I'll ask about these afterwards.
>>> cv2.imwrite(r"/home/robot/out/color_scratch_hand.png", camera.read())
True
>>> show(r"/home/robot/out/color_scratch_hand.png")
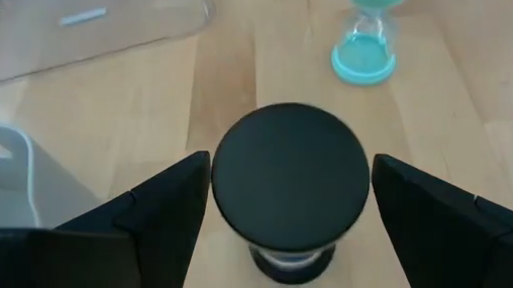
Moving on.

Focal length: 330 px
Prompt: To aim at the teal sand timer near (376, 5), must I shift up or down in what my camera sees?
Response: up

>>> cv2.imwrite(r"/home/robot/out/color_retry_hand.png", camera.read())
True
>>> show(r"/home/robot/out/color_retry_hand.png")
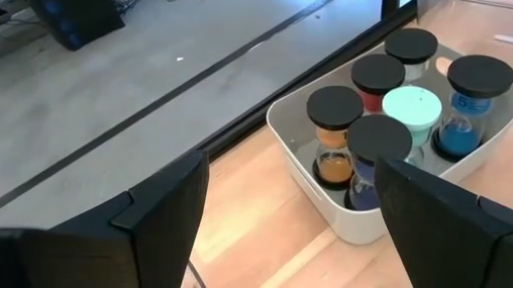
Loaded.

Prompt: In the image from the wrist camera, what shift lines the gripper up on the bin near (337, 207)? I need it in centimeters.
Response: right by 4.6 cm and down by 9.1 cm

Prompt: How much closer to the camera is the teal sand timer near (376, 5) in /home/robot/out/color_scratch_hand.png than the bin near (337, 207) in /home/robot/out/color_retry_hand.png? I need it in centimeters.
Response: 5.9 cm

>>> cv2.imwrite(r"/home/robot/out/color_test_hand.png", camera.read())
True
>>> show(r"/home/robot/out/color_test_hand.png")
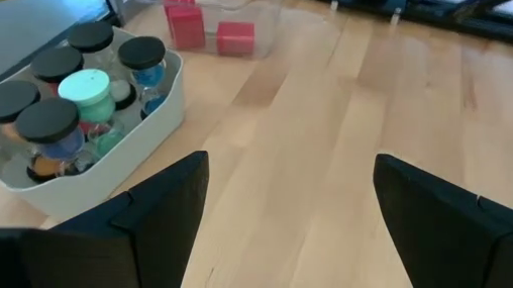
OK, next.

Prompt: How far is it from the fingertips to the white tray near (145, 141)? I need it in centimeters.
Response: 26.9 cm

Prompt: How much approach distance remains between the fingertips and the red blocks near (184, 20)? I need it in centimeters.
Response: 37.6 cm

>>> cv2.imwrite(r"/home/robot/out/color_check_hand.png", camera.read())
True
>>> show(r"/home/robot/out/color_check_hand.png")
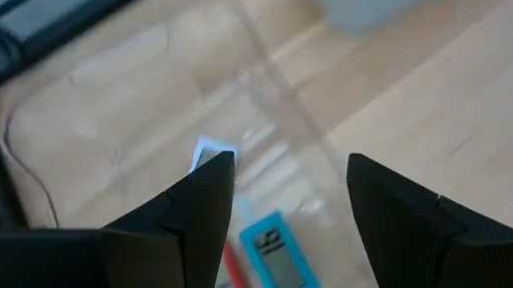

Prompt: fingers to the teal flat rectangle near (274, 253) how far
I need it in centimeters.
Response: 15.8 cm

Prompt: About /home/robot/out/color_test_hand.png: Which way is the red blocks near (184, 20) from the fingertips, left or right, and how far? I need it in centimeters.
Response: left by 11.7 cm

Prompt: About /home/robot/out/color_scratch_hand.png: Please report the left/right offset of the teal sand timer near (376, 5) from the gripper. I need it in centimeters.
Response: right by 5.3 cm

